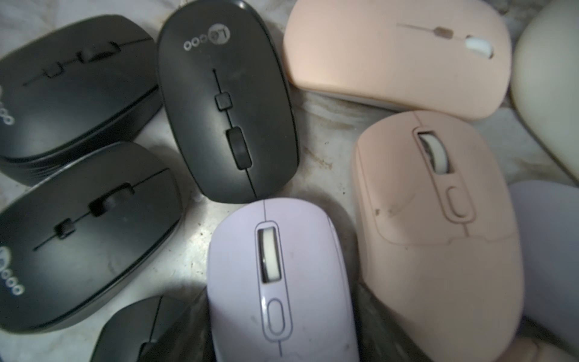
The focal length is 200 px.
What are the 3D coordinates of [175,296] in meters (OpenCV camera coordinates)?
(-0.058, 0.058, 0.108)

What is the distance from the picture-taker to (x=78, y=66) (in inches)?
3.67

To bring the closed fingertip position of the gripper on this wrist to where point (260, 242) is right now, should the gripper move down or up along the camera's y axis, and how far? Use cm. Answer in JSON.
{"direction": "up", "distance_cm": 2.7}

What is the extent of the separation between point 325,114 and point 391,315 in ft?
0.295

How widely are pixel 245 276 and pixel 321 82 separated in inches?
3.40

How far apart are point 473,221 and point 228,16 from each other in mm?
123

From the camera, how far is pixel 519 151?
0.107 meters

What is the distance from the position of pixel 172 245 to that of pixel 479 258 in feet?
0.442

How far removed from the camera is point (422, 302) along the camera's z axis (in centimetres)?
6.9

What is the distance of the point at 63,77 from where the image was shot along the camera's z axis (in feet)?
0.300

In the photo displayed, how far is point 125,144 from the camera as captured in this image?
10.1 cm

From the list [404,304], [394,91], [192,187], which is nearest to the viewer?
[404,304]

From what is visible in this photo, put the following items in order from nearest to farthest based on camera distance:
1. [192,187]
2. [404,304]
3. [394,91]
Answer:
[404,304], [394,91], [192,187]

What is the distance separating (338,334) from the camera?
72 mm

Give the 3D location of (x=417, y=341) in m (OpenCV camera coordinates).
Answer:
(0.045, 0.052, 0.069)

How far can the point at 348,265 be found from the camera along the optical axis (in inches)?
4.15

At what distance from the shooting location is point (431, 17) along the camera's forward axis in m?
0.090

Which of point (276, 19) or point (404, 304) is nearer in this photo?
point (404, 304)

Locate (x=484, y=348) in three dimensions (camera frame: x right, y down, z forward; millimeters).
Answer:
(66, 52, 67)

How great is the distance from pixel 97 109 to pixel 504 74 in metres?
0.191

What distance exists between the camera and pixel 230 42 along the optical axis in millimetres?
87

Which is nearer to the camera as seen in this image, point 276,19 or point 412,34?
point 412,34

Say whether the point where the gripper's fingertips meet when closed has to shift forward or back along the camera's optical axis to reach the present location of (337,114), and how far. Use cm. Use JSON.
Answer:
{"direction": "forward", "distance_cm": 1.7}

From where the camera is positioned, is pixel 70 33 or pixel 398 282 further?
pixel 70 33

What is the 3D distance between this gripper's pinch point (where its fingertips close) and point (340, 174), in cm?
6.2

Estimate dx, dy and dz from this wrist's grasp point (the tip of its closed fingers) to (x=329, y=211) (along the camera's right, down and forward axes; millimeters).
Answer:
(23, -35, 13)

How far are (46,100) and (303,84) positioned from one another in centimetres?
11.6
